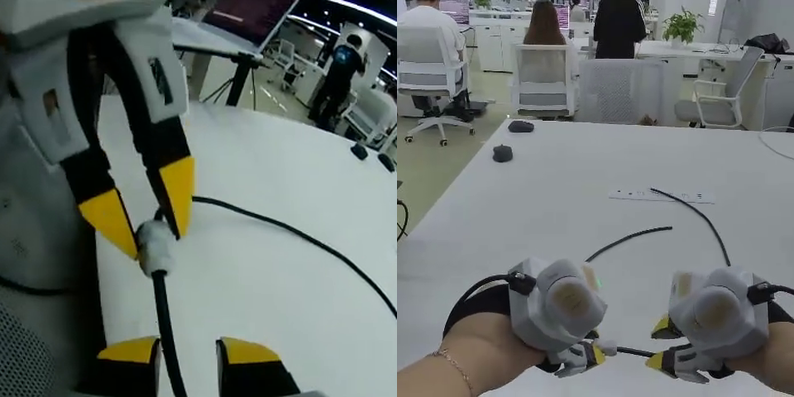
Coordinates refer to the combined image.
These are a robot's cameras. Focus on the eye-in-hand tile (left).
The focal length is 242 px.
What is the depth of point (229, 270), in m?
0.262
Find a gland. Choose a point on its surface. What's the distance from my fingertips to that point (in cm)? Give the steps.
Where the fingertips would meet: pixel (199, 344), depth: about 12.5 cm
Gland: pixel (152, 243), depth: about 12.9 cm
Ahead = object depth - fingertip depth = 12.9 - 12.5 = 0.4 cm
Right of the fingertips: about -2.5 cm
Down from the fingertips: about -5.7 cm
Distance = sqrt(ahead^2 + right^2 + down^2) = sqrt(0.4^2 + (-2.5)^2 + (-5.7)^2) = 6.2 cm
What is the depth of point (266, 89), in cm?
344.1
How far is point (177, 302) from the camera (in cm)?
22.5
